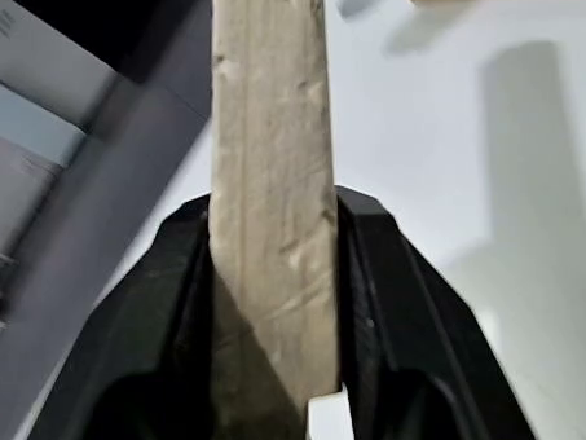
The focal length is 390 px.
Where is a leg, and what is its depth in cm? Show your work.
Position in the image: (268, 162)
Edge pixels: (212, 175), (333, 173)
Span in the image = √((333 - 212)² + (175 - 173)²) = 121 px
True span ≈ 2.1 cm
Distance from the camera = focal length · true span / span in the image = 390 · 2.1 / 121 = 6.8 cm
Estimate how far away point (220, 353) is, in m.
0.064
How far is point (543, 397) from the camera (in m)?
0.149
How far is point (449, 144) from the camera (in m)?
0.244
